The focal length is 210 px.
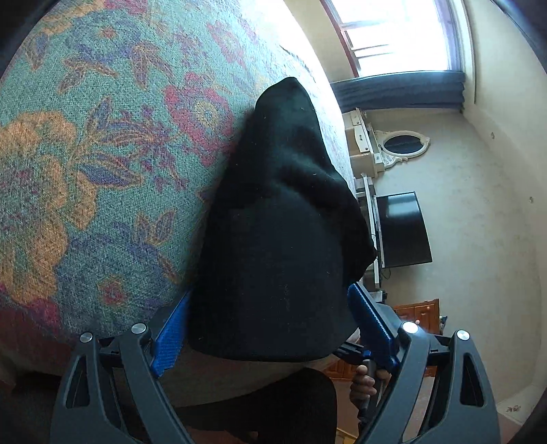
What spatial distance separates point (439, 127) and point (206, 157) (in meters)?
3.743

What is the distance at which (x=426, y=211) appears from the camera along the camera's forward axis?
1967mm

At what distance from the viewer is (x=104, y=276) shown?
6.7 cm

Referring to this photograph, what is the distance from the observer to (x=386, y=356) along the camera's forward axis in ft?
0.206

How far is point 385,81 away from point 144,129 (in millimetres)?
3376

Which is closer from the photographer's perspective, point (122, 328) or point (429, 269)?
point (122, 328)

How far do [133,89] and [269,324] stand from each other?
15.1cm

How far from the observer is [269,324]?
100 mm

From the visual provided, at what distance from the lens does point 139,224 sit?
0.284 ft

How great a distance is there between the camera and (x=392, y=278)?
1.892m

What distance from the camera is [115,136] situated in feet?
0.240

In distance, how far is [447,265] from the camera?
63.76 inches

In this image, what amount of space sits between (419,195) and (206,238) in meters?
2.702

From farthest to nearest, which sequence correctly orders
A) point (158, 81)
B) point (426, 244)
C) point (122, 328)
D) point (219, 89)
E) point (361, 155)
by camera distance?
1. point (361, 155)
2. point (426, 244)
3. point (219, 89)
4. point (158, 81)
5. point (122, 328)

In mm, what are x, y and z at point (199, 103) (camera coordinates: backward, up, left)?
(-128, 92, 55)

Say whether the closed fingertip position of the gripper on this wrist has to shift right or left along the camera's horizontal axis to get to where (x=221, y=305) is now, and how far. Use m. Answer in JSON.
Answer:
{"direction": "left", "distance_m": 0.026}

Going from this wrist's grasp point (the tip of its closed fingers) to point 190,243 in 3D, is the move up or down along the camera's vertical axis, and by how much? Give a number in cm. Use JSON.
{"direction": "up", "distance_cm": 2.6}

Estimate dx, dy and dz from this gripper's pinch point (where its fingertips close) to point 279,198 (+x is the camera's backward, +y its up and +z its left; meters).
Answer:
(-0.003, 0.054, -0.004)

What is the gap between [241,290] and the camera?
0.331ft

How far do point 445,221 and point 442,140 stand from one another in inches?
54.38

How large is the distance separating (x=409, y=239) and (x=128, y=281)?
216.1 centimetres

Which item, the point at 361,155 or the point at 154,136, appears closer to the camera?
the point at 154,136

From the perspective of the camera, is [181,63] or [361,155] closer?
[181,63]

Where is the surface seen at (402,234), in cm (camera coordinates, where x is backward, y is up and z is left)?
(-180.1, -5.3, -128.2)

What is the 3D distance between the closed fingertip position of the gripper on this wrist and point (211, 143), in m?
0.107

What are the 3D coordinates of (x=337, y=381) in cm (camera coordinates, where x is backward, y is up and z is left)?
(-147.2, -138.9, -58.5)

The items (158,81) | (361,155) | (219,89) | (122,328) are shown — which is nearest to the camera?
(122,328)
